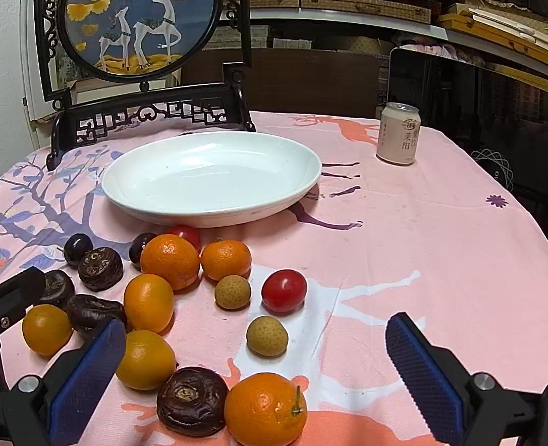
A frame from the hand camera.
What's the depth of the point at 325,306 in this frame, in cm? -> 21.8 centimetres
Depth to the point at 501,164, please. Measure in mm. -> 1021 millimetres
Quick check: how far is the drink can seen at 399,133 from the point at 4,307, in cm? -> 48.6 centimetres
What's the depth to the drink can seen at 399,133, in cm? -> 42.9 centimetres
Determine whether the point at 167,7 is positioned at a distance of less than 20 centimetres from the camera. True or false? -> False
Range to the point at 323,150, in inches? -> 19.3 inches
